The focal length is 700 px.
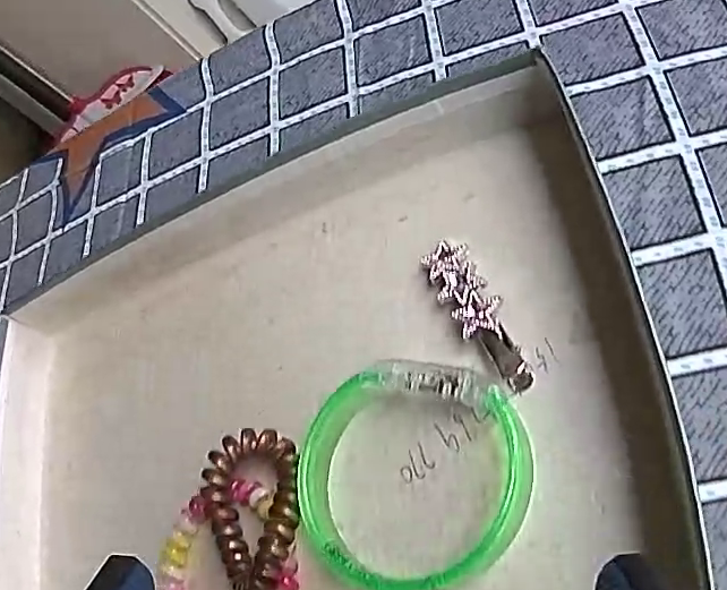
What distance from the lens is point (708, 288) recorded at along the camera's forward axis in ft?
0.655

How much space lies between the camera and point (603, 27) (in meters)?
0.262

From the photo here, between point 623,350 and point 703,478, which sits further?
point 623,350

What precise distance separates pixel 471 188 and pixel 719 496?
0.140 m

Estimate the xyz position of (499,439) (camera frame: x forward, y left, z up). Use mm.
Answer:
(208, -42, -44)

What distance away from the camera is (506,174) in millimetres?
252

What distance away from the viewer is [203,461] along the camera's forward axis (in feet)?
0.863

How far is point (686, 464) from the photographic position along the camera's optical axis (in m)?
0.152

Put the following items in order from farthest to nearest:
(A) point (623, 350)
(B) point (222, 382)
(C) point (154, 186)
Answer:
1. (C) point (154, 186)
2. (B) point (222, 382)
3. (A) point (623, 350)

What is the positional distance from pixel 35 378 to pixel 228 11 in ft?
3.623

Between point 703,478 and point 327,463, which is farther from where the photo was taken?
point 327,463

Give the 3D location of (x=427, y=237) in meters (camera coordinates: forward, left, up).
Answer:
(0.255, -0.023, 0.021)

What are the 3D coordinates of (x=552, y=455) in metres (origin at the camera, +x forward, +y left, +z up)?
(0.199, -0.056, -0.047)

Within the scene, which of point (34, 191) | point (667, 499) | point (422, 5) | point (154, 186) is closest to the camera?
point (667, 499)

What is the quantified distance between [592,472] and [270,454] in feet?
0.358

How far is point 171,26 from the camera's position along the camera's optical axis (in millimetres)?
1165

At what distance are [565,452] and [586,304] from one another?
0.159 feet

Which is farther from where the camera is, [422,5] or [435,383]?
[422,5]

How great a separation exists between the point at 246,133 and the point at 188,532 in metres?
0.194

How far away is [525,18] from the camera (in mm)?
283

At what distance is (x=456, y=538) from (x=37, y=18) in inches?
44.95

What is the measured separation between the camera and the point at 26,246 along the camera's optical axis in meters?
0.413

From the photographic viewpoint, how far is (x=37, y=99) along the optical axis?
121.9 cm
